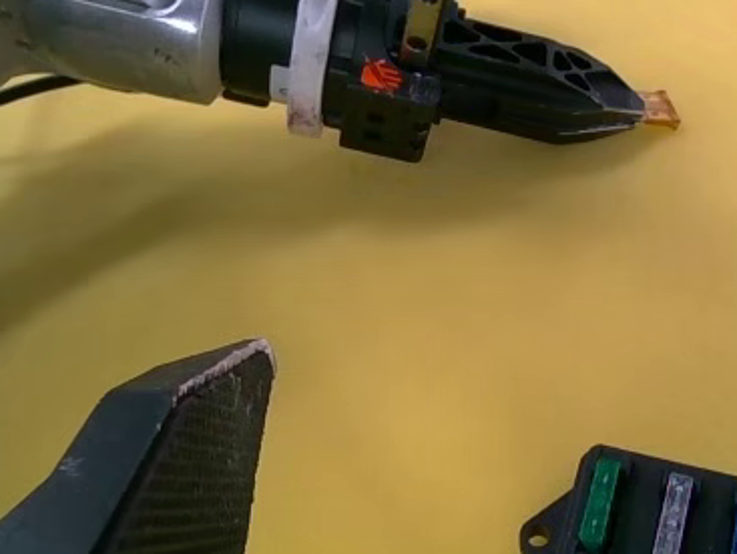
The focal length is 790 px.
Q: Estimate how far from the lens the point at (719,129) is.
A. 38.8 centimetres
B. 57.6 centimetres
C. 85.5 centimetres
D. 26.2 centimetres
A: D
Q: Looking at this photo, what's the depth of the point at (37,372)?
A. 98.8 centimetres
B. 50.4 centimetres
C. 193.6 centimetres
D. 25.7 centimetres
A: D
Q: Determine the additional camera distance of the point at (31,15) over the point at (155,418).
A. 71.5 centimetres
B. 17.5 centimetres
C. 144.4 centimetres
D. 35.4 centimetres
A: B
